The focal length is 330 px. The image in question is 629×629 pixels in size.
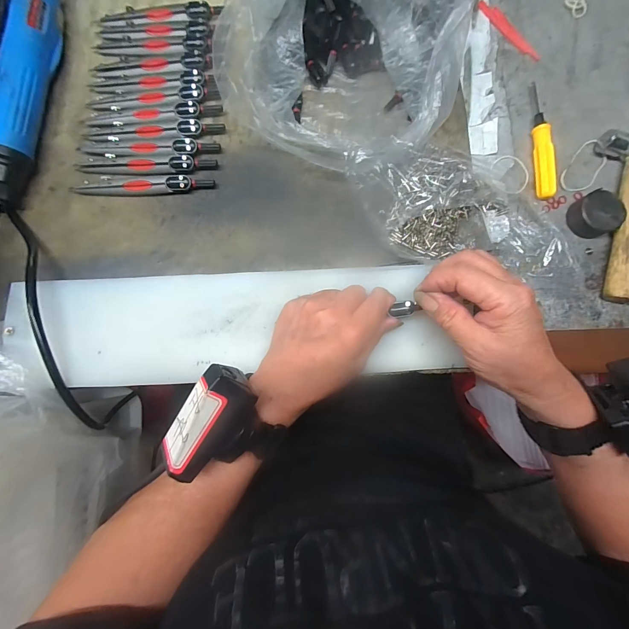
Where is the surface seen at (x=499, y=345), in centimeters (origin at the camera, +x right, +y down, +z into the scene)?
(12.1, 2.0, 21.6)

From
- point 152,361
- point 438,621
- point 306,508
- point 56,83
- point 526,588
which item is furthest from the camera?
point 56,83

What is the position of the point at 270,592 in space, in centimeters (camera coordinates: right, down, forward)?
(-2.2, 14.2, 16.8)

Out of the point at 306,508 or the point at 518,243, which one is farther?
the point at 518,243

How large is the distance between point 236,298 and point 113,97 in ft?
0.74

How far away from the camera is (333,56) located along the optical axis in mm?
315

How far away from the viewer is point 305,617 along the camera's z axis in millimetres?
158

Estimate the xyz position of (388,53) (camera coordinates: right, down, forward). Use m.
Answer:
(0.069, -0.246, 0.312)

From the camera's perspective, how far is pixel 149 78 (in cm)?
31.4

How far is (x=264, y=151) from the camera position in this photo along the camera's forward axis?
31.6 centimetres

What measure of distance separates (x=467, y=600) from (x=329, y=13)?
443 mm

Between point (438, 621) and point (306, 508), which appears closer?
point (438, 621)

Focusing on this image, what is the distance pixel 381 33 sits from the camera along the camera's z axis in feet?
1.01

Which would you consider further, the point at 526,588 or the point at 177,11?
the point at 177,11

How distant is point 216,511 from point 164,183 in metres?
0.28

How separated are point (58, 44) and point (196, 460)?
0.40 meters

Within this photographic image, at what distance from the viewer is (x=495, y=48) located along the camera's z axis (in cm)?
33.4

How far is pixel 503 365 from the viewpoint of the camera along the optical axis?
21.8cm

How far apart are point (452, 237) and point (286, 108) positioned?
190mm

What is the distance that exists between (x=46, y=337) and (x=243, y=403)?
0.19 meters

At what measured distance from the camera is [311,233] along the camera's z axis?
309 mm

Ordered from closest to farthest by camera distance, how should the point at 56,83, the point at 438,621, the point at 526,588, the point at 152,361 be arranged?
1. the point at 438,621
2. the point at 526,588
3. the point at 152,361
4. the point at 56,83

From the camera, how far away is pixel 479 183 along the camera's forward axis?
30.4cm
